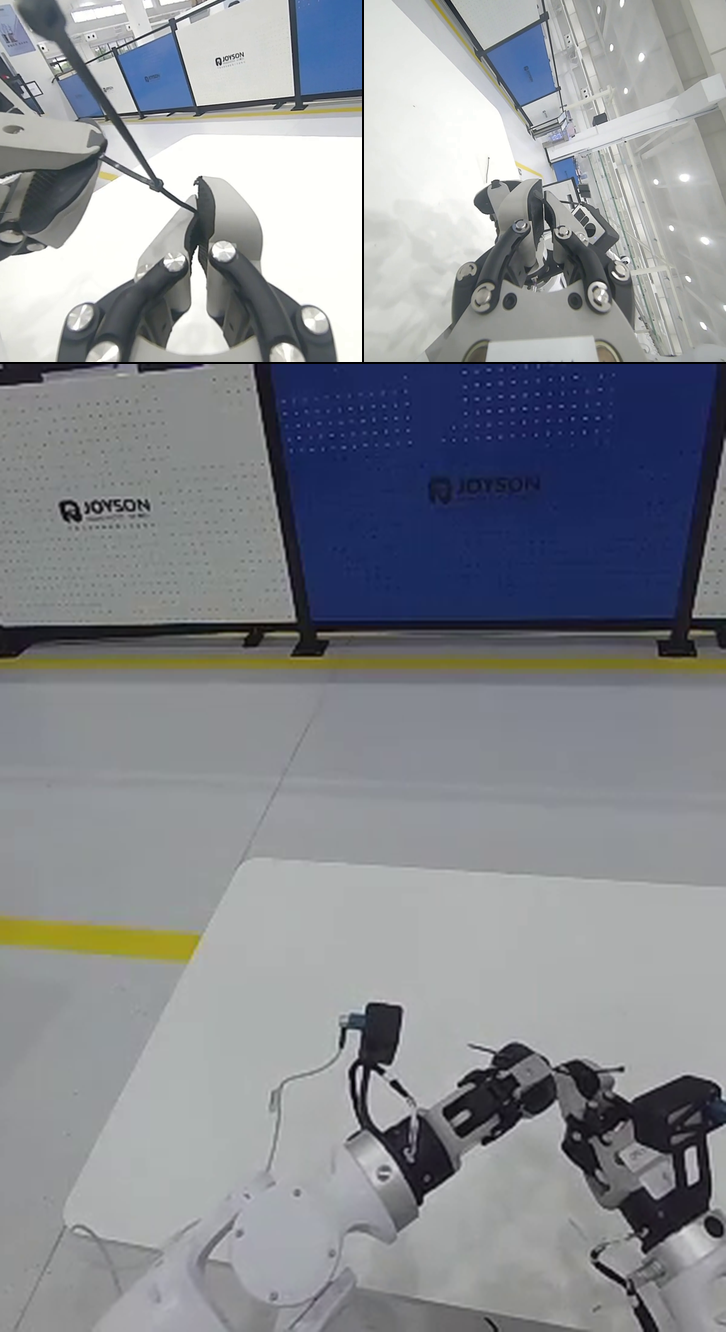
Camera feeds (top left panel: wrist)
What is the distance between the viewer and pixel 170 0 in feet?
19.43

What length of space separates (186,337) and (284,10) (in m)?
2.59

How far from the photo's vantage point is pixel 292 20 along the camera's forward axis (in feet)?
6.73

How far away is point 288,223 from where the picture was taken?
11.92 inches

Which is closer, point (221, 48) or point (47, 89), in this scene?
point (221, 48)

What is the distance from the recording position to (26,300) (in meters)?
0.34

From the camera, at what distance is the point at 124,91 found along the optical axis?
4.11m

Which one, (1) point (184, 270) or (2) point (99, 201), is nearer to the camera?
(1) point (184, 270)

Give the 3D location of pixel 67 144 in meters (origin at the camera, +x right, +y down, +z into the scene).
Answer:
(-0.042, -0.014, 0.099)

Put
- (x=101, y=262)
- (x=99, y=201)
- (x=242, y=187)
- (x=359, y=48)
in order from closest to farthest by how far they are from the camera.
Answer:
(x=101, y=262), (x=242, y=187), (x=99, y=201), (x=359, y=48)

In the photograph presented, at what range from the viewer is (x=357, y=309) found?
18.7 centimetres

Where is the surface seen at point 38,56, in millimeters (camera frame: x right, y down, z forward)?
(-2605, -2309, 4932)

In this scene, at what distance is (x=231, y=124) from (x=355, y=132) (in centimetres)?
116.0

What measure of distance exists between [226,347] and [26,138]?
217mm

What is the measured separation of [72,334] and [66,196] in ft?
0.17

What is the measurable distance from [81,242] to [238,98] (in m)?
2.75

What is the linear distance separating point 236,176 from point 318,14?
2.22 meters

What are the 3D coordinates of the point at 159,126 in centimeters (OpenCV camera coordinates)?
(-23.1, -71.7, 330.6)

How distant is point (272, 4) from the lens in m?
2.10

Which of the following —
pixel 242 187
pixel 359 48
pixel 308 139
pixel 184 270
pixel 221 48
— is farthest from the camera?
pixel 221 48

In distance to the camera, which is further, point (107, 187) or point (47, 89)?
point (47, 89)

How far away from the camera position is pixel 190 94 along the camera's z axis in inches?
127.71

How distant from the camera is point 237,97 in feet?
9.23
